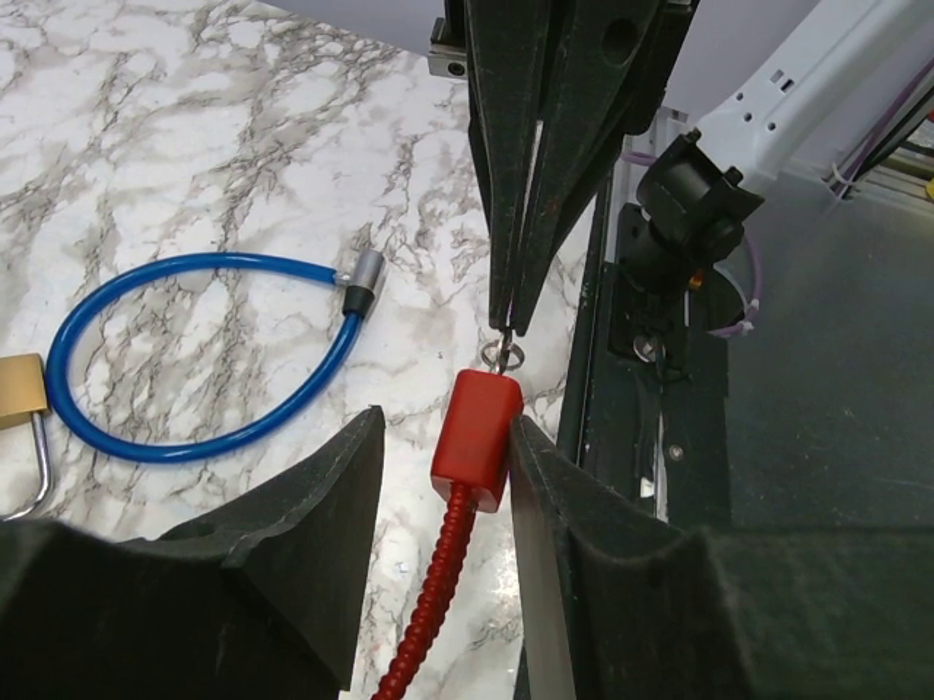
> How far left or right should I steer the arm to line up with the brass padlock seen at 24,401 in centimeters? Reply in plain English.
Close to 28.4 cm to the left.
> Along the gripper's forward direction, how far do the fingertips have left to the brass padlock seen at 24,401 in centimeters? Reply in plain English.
Approximately 13.2 cm.
